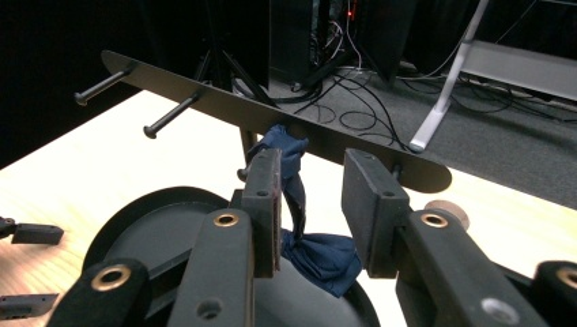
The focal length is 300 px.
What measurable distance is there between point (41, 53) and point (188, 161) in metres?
0.830

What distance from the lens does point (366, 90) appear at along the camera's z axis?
1717 mm

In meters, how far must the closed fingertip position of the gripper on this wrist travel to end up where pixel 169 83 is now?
0.139

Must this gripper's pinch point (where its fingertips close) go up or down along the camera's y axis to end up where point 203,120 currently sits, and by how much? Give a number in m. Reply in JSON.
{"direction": "up", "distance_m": 0.077}

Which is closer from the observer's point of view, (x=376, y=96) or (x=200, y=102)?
(x=200, y=102)

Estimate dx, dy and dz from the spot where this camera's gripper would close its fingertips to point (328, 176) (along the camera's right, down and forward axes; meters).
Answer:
(0.045, 0.011, 0.278)

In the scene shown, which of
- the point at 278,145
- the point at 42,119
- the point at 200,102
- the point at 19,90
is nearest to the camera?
the point at 278,145

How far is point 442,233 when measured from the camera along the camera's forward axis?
6.3cm

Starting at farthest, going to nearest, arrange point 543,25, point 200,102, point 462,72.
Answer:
point 462,72, point 543,25, point 200,102

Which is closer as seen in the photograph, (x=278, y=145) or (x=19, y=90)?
(x=278, y=145)

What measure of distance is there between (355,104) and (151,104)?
1.270 m

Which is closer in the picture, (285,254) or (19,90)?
(285,254)

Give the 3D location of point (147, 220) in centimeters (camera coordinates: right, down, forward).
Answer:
(-16.3, 6.6, 34.3)

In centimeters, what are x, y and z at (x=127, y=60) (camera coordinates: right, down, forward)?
(-11.3, -7.2, 20.7)

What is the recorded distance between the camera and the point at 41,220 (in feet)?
1.158

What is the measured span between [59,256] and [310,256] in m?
0.292

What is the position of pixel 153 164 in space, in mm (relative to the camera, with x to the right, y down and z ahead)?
(-190, 1, 417)

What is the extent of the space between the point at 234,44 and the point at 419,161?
1.474m

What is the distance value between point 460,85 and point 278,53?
110.7 cm

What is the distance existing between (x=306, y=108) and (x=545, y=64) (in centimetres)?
103.4

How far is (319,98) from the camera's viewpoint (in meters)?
1.653

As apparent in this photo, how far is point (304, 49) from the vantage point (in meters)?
1.459

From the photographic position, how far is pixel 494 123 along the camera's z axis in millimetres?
1491

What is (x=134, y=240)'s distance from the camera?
0.326 metres

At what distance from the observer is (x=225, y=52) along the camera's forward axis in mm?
1379

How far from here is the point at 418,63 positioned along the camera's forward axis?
1.784 metres

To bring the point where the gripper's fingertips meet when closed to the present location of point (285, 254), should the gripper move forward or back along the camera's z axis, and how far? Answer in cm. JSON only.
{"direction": "forward", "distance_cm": 9.8}
